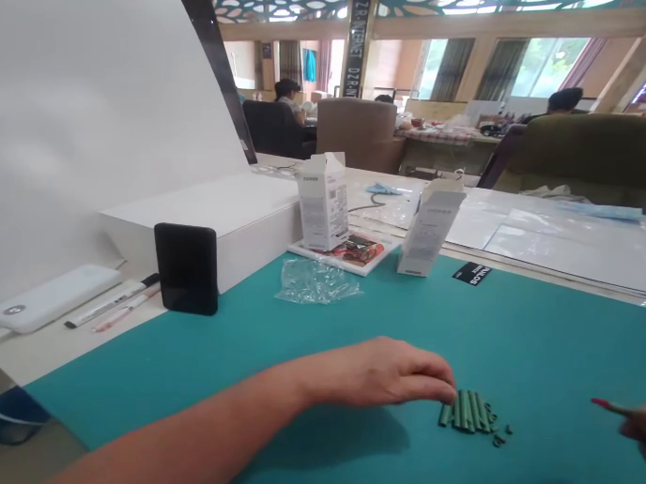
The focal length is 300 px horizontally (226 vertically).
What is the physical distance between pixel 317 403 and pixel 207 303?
27.7cm

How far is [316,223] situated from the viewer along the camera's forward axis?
0.542 metres

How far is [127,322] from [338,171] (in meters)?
0.449

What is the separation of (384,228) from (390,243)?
3.52 inches

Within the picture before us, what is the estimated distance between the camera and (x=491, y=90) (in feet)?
19.365

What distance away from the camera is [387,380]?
206 millimetres

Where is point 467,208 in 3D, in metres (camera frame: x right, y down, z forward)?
(0.442, -0.135, 0.906)

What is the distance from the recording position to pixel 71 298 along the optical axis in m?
0.428

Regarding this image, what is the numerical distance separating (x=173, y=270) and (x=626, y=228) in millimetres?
1149

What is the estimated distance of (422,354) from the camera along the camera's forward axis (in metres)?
0.228

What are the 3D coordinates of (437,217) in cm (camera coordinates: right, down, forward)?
(17.5, -4.8, 45.2)

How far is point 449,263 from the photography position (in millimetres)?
585

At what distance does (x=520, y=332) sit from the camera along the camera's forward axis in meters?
0.418

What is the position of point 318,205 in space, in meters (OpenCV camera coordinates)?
(-0.007, -0.082, 0.517)

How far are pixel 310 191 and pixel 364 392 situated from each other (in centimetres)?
40.7

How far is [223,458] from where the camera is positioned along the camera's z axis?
196 millimetres

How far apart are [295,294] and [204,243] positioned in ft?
0.541

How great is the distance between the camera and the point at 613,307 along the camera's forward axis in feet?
1.505
